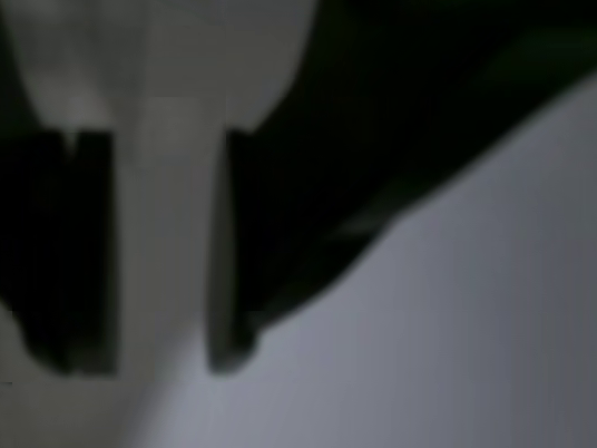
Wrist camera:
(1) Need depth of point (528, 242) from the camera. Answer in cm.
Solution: 30.7
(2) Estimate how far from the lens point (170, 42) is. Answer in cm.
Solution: 18.4
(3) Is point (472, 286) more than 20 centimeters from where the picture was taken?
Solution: Yes.
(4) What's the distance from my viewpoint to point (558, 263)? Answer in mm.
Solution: 323
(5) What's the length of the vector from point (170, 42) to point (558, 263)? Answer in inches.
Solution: 8.9
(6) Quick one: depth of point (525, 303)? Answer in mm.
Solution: 301
